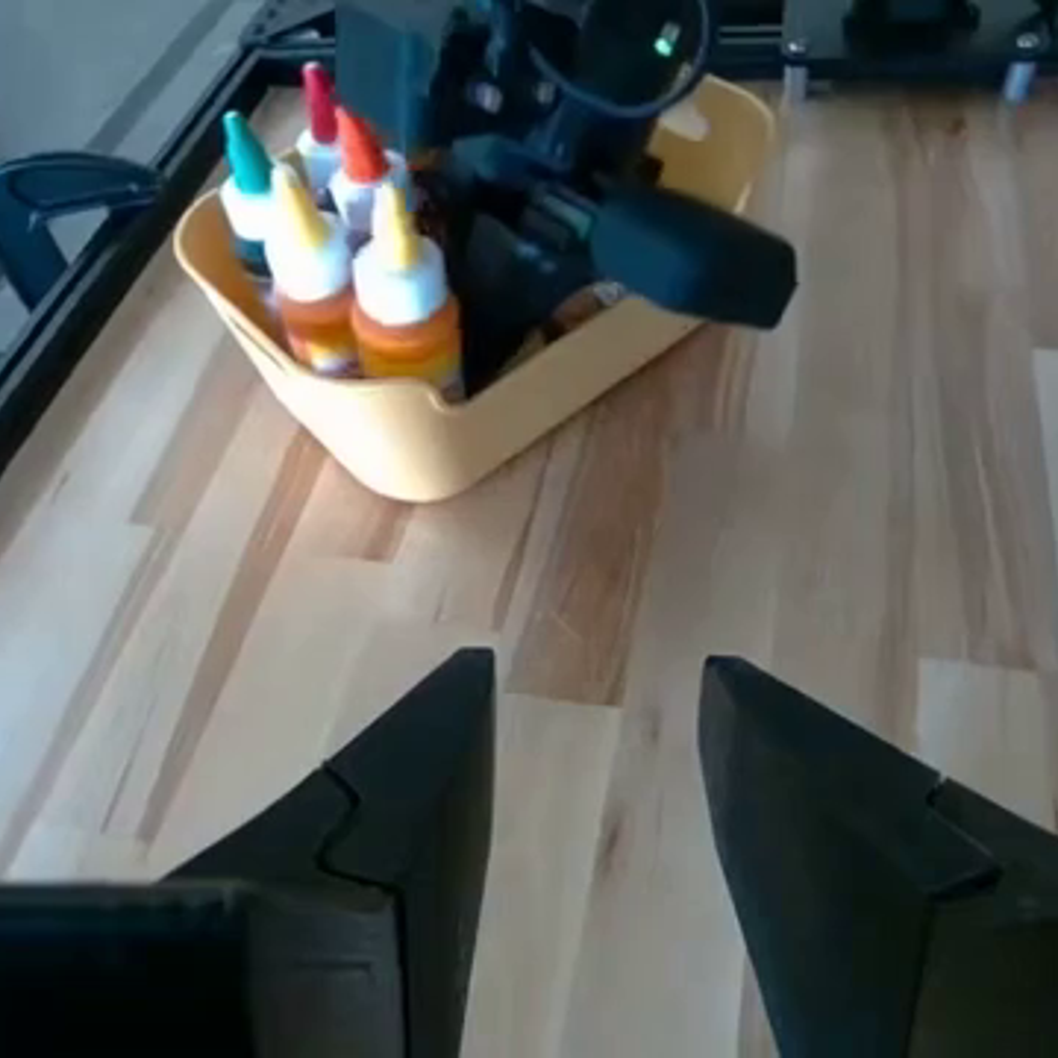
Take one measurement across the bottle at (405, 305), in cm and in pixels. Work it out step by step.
Physical size: about 5.5 cm
Opposite edges: (401, 194), (409, 373)
Size in the image = sqrt((409 - 401)^2 + (373 - 194)^2) = 179 px
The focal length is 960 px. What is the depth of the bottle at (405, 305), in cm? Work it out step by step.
Depth = focal length * physical size / size in the image = 960 * 5.5 / 179 = 29.5 cm
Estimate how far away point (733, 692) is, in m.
0.094
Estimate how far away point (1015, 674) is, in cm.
28.8
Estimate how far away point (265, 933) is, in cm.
3.8
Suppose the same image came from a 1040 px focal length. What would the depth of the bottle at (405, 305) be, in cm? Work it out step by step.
Depth = focal length * physical size / size in the image = 1040 * 5.5 / 179 = 32.0 cm
